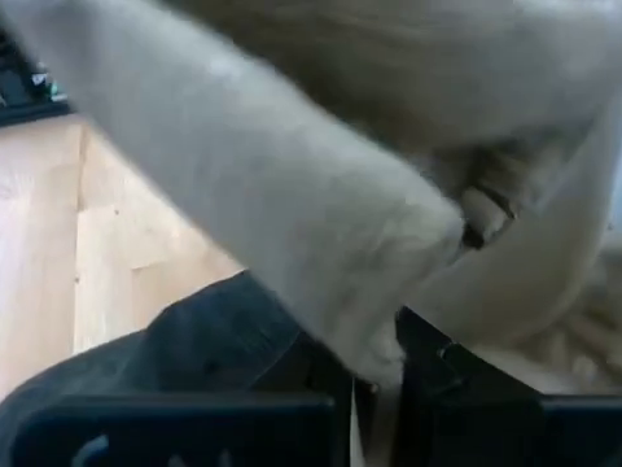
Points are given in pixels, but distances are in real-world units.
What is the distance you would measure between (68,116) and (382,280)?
532 mm

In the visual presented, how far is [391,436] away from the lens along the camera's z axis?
0.254ft

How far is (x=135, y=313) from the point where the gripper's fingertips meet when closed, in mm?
254

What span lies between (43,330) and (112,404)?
32.3cm

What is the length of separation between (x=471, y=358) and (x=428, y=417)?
0.014m

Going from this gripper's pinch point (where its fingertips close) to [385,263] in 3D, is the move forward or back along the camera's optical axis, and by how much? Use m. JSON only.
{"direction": "back", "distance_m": 0.044}

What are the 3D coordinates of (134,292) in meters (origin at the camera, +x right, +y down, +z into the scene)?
(-0.137, 0.046, 0.326)

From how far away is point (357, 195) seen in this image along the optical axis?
65mm

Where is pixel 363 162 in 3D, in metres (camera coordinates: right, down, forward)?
(0.008, -0.011, 0.066)

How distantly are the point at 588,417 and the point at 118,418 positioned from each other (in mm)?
40

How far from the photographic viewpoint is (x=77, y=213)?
0.377 metres

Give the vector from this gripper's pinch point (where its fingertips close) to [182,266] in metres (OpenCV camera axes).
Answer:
(-0.119, 0.008, 0.239)

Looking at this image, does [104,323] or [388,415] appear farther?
[104,323]

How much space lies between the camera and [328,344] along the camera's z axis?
73 millimetres

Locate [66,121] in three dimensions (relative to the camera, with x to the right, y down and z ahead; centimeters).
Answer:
(-27.7, -12.7, 47.9)

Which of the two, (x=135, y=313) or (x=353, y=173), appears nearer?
(x=353, y=173)

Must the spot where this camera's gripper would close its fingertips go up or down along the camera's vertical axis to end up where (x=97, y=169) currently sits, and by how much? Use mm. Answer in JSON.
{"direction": "up", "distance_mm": 83}

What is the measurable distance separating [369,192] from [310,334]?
0.029 metres

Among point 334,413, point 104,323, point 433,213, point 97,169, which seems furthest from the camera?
point 97,169

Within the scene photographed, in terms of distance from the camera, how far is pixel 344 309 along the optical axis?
7.1 centimetres

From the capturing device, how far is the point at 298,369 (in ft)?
0.216

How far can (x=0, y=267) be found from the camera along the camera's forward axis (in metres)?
0.337

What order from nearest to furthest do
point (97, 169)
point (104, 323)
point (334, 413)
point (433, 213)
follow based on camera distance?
point (334, 413), point (433, 213), point (104, 323), point (97, 169)

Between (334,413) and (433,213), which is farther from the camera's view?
(433,213)

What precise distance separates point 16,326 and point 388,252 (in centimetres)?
33.4

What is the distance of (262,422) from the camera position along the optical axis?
0.116 ft

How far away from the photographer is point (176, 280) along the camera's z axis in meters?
0.338
